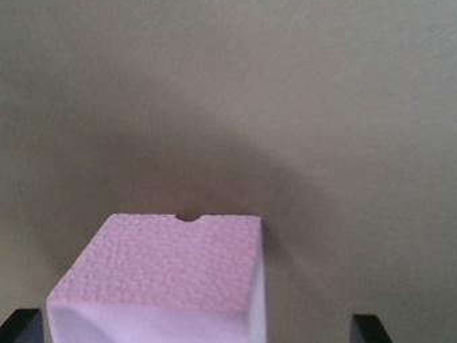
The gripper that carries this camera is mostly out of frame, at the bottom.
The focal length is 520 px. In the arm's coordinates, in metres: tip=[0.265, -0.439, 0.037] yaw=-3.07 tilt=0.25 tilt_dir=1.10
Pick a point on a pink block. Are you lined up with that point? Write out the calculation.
Pink block: at (155, 315)
Going straight down, the gripper lands at: (197, 340)
Offset right in the image ≈ -0.007 m
Offset up in the image ≈ 0.022 m
Image right, in the arm's axes = (cos(yaw), sin(yaw)) = (cos(-3.07), sin(-3.07)) = (-0.997, -0.072)
Image up, in the arm's axes = (-sin(yaw), cos(yaw)) = (0.072, -0.997)
Move = offset right * image right + offset up * image up = -0.007 * (-0.997, -0.072) + 0.022 * (0.072, -0.997) = (0.009, -0.021) m
Target = tip + move = (0.265, -0.439) + (0.009, -0.021) = (0.274, -0.460) m
Distance to move = sqrt(0.009^2 + (-0.021)^2) = 0.023 m
Lined up (within 0.02 m)? 0.023 >= 0.02, so no
